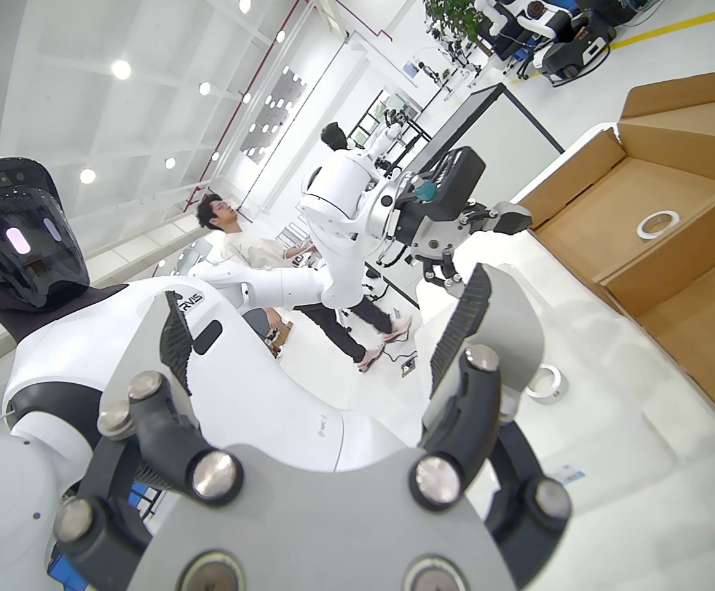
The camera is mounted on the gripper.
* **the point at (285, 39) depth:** 4.75 m
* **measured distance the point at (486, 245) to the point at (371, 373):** 1.84 m
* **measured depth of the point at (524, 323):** 0.08 m
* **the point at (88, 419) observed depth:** 0.29 m
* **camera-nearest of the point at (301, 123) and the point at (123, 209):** the point at (123, 209)
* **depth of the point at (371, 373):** 2.42 m
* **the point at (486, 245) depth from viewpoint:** 0.75 m
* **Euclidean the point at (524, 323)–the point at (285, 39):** 6.68 m
